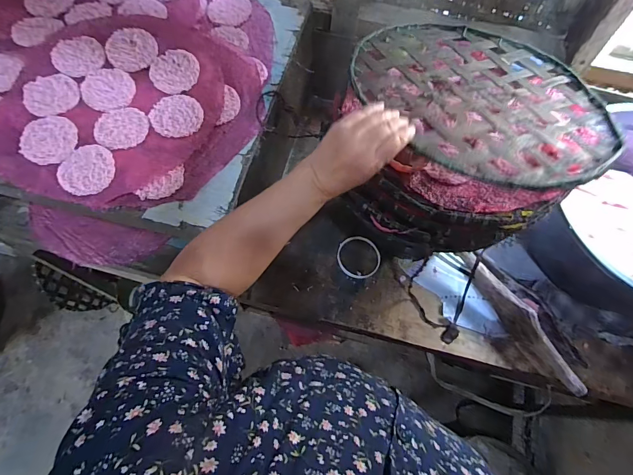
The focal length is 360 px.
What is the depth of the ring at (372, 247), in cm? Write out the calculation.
Edge pixels: (336, 257), (381, 257)
True size ≈ 9.3 cm
Apparent size = 381 - 336 = 45 px
Distance = focal length × true size / apparent size = 360 × 9.3 / 45 = 74.4 cm
